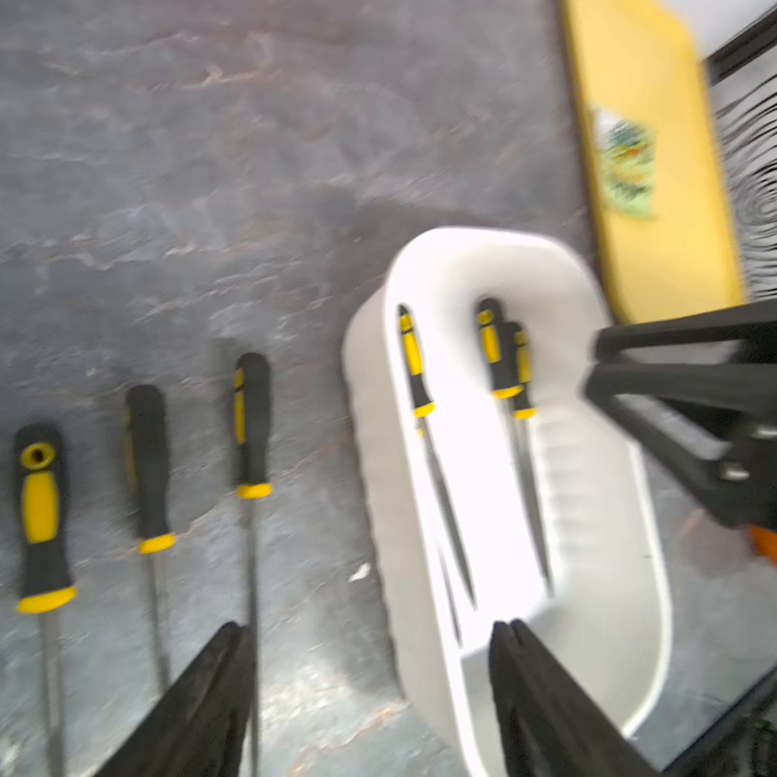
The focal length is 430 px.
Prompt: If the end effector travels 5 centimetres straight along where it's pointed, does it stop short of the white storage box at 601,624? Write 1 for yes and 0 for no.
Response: 1

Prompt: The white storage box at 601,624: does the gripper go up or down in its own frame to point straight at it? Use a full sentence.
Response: In the gripper frame, the vertical direction toward the white storage box at 601,624 is down.

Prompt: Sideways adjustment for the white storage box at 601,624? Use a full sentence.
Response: The side-to-side move that centers the gripper on the white storage box at 601,624 is 14.1 centimetres to the right.

